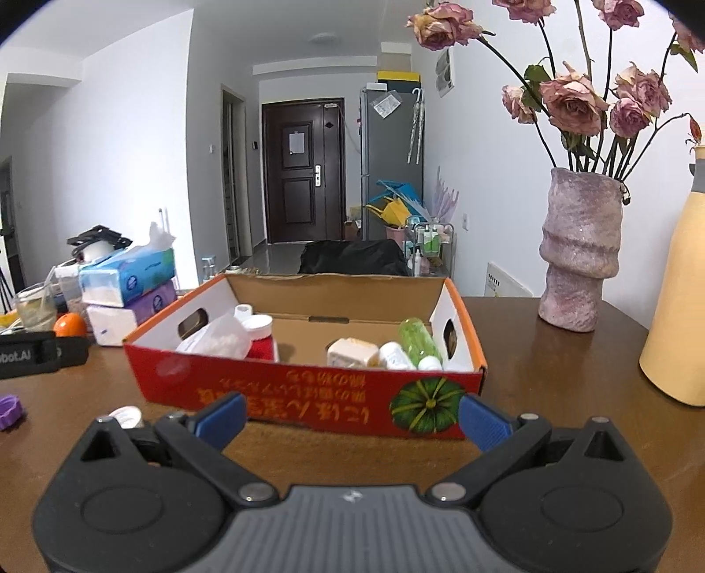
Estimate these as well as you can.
So which is further, the spot at pixel (480, 276) or the green bottle at (418, 342)? Answer: the spot at pixel (480, 276)
distance from camera to the spot at pixel (105, 284)? Answer: 0.36 m
How far is the spot at pixel (237, 262) to the cream block at (352, 352)? Answer: 3.70 m
What's the depth to the spot at pixel (267, 135)? Answer: 4.11 m
Which one is more in the foreground, the cream block at (352, 352) or the spot at pixel (237, 262)? Answer: the cream block at (352, 352)
Camera-to-spot at pixel (293, 197) range? Answer: 4.51 m
Compute the depth of the spot at pixel (177, 84) in camera coordinates. Answer: 1.93 m
How far does the spot at pixel (292, 155) lie from the point of view of this shot? Answer: 4.26 m
